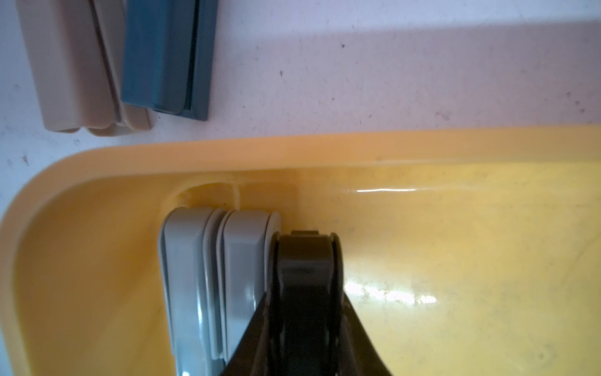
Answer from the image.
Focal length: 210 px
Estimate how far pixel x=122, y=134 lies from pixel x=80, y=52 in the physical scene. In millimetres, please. Around 44 mm.
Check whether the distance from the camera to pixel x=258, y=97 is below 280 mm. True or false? true
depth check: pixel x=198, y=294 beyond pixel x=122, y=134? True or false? false
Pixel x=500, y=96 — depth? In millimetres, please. Maybe 109 mm.
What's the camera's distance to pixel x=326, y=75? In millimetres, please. Looks like 113 mm.
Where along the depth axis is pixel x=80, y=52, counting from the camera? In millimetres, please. I'd say 94 mm.
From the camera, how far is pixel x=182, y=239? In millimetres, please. Estimated at 103 mm.
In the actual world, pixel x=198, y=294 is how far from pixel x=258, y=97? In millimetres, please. About 102 mm.
